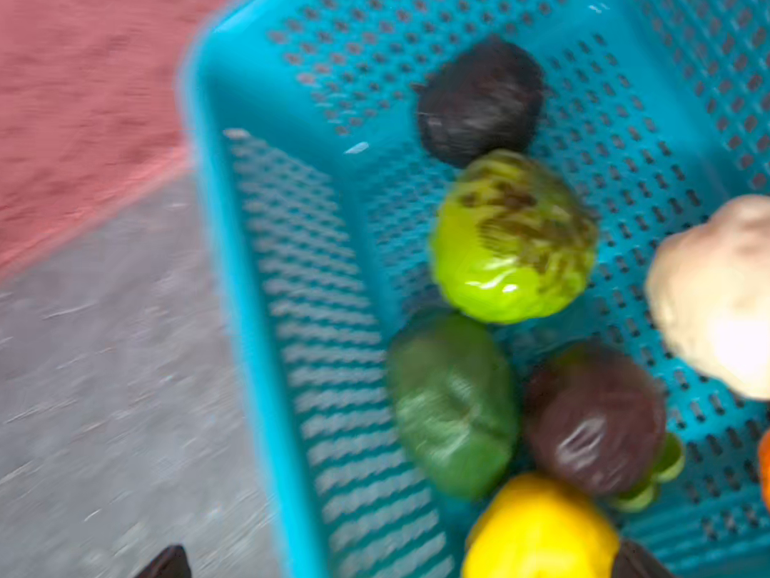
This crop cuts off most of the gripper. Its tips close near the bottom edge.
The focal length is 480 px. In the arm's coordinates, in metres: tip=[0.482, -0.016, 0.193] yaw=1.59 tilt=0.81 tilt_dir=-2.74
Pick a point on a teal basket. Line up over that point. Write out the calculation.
Teal basket: at (281, 404)
Where the gripper would land: (493, 505)
Error right in the picture ≈ -0.074 m
Error up in the picture ≈ 0.037 m
Picture right, in the arm's axes = (cos(yaw), sin(yaw)) = (cos(1.59), sin(1.59)) = (-0.019, 1.000)
Picture up, in the arm's axes = (-sin(yaw), cos(yaw)) = (-1.000, -0.019)
Move = error right × picture right + error up × picture up = -0.074 × (-0.019, 1.000) + 0.037 × (-1.000, -0.019) = (-0.036, -0.075) m
Target = tip + move = (0.482, -0.016) + (-0.036, -0.075) = (0.446, -0.091) m
Distance to move = √((-0.036)² + (-0.075)²) = 0.083 m
Lined up before moving (within 0.02 m)? 0.083 ≥ 0.02, so no
